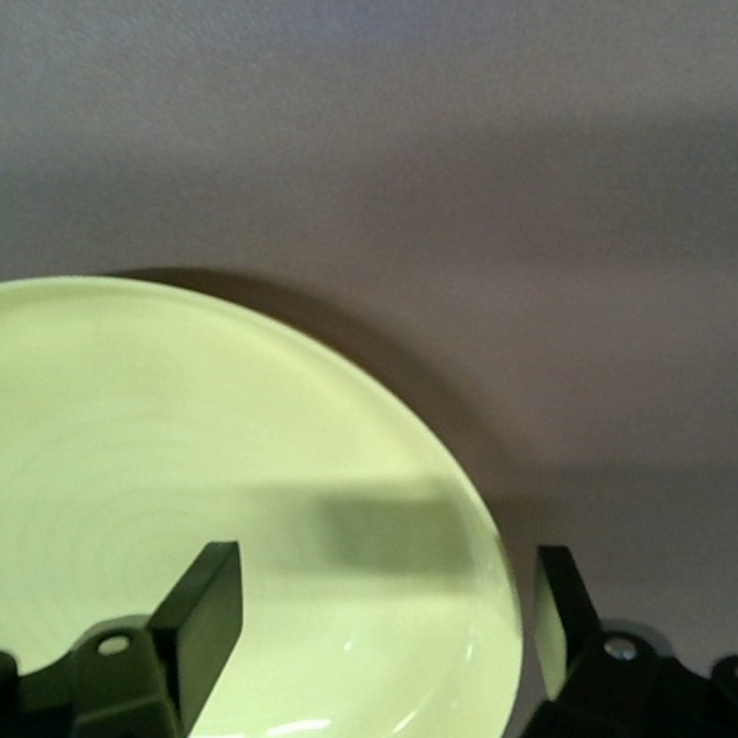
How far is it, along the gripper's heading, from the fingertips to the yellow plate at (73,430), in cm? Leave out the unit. 0.8
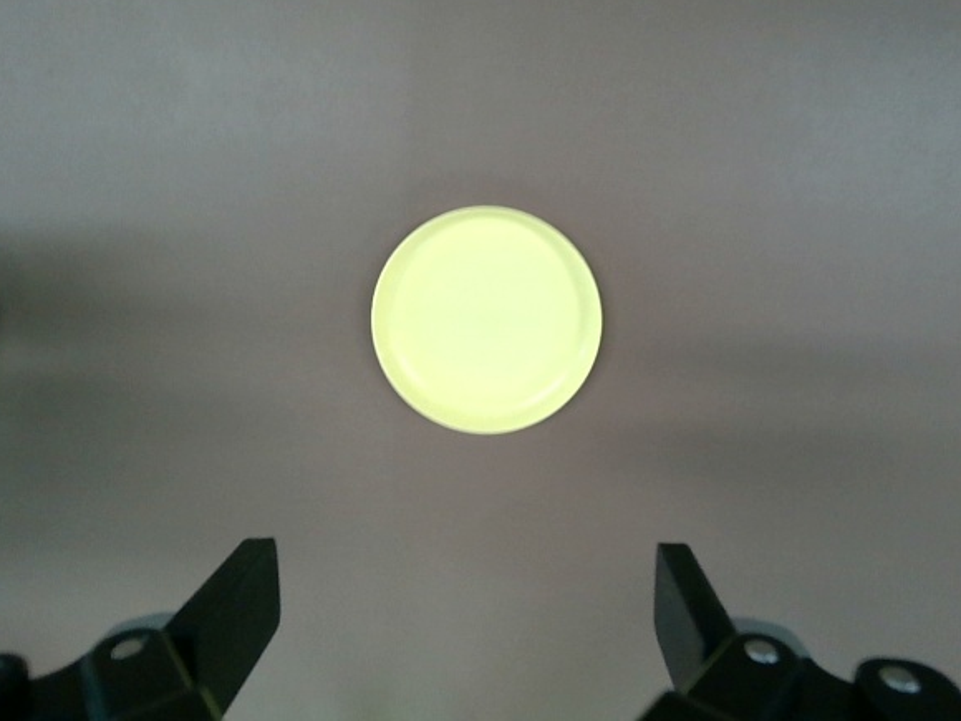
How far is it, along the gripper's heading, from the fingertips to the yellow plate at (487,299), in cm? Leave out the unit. 36.4
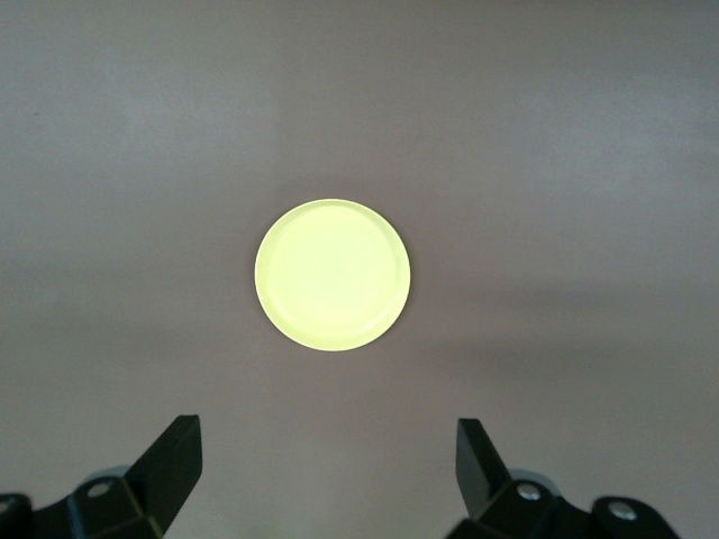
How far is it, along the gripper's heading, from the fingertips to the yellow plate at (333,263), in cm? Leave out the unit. 36.6
